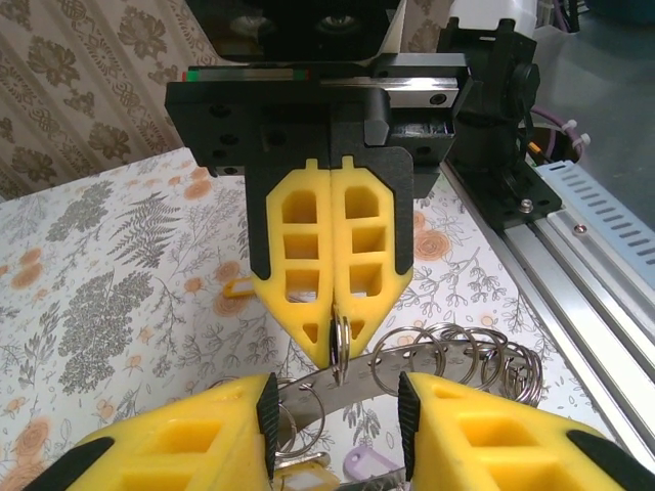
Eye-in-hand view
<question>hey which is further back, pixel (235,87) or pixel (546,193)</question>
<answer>pixel (546,193)</answer>
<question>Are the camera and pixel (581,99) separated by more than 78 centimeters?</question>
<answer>nope</answer>
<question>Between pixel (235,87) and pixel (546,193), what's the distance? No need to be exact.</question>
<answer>36 centimeters</answer>
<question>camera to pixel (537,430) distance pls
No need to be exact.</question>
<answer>6 centimeters</answer>
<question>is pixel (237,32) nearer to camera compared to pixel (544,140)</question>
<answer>yep</answer>
